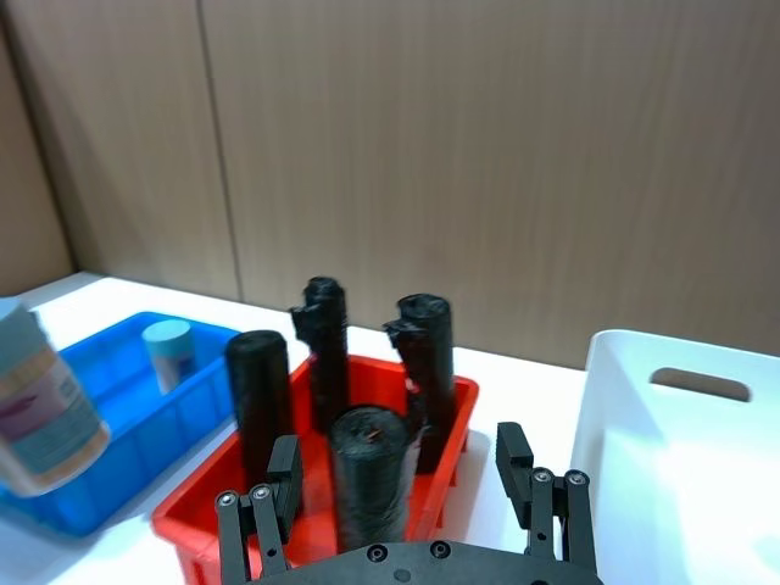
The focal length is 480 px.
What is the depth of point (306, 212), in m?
0.673
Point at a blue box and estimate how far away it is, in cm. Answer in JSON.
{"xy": [155, 425], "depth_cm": 42.1}
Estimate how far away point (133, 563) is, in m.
0.360
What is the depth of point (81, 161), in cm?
79.6
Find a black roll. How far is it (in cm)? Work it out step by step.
Position in the image: (256, 354)
Edges: (236, 412), (289, 404)
Apparent size = √((289 − 236)² + (412 − 404)²) = 54 px
True size ≈ 3.7 cm
Depth = focal length × true size ÷ apparent size = 480 × 3.7 ÷ 54 = 32.9 cm
